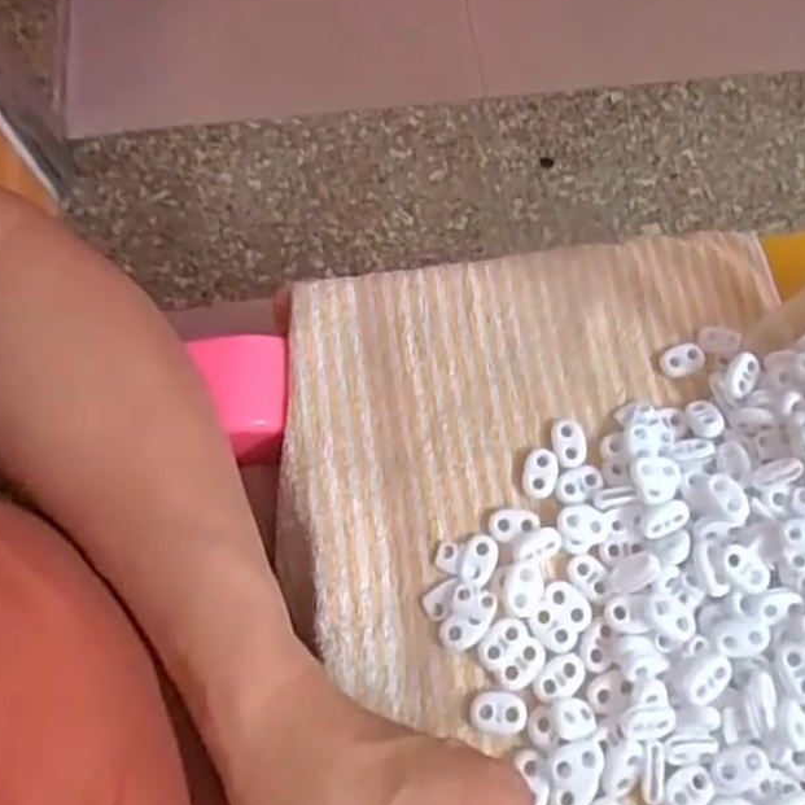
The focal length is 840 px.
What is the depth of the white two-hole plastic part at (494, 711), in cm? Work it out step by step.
Edges: (468, 714), (527, 714)
Actual size ≈ 2.4 cm
Size in pixels = 527 - 468 = 59 px
Depth = focal length × actual size / size in pixels = 840 × 2.4 / 59 = 34.2 cm
